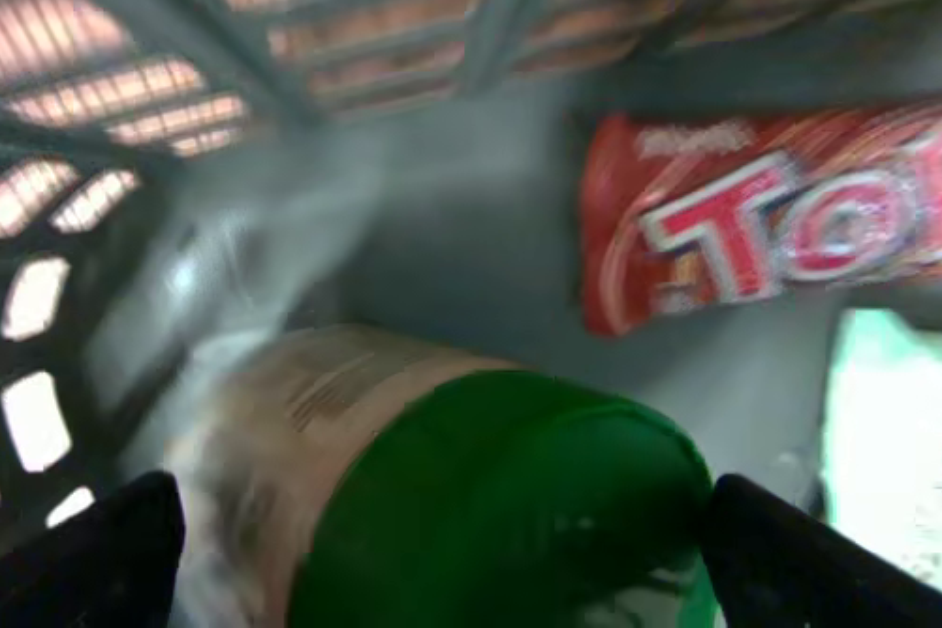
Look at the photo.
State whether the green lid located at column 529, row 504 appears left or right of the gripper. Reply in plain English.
To grasp the green lid located at column 529, row 504, the jaws have to slide right.
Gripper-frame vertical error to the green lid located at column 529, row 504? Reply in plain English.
Aligning the fingers with the green lid located at column 529, row 504, as seen in the wrist camera, takes a vertical move of 0.016 meters up.
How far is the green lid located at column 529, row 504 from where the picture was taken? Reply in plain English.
In this image, the depth of the green lid located at column 529, row 504 is roughly 0.075 meters.
